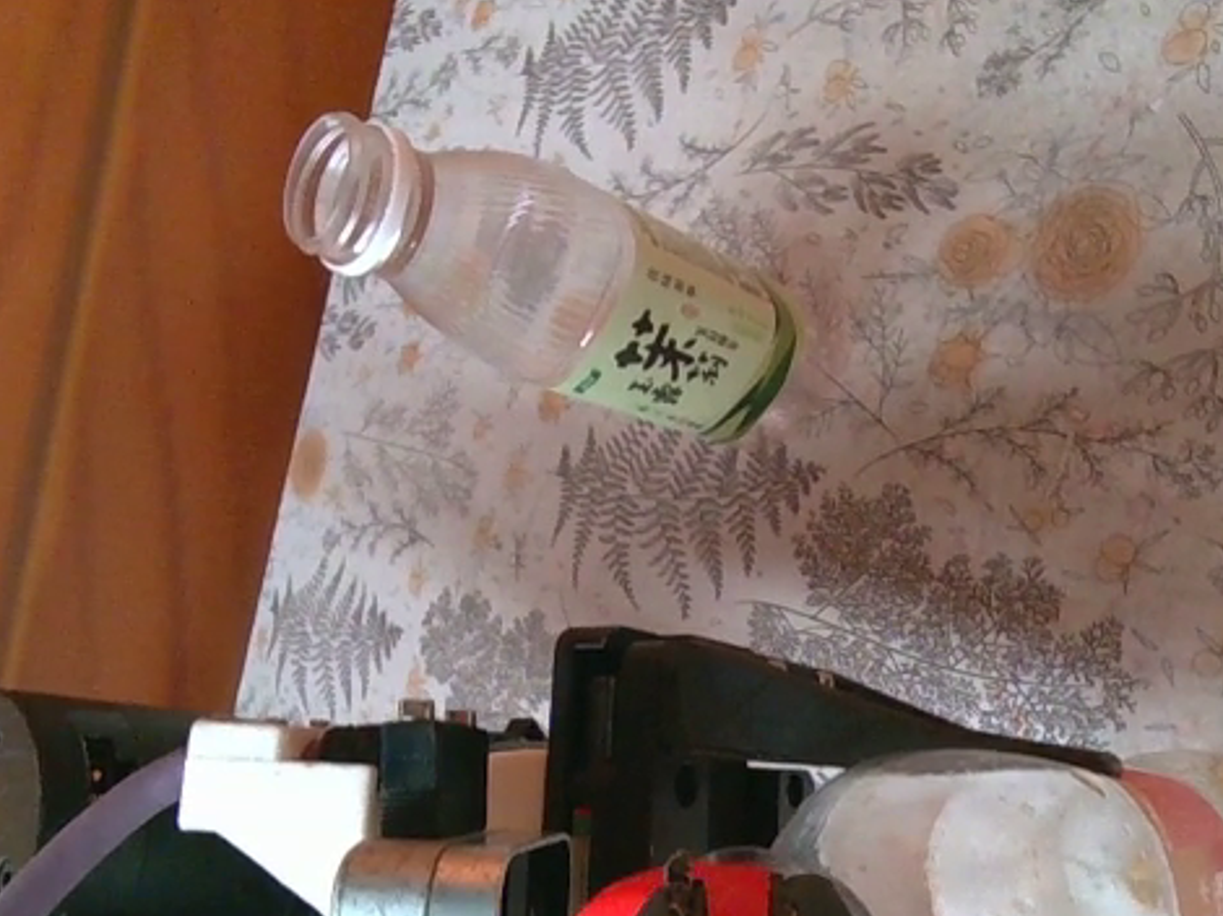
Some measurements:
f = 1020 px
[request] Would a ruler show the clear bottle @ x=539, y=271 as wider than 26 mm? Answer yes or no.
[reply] Yes.
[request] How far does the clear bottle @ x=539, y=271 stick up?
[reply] 197 mm.
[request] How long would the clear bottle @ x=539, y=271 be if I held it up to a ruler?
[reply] 173 mm.
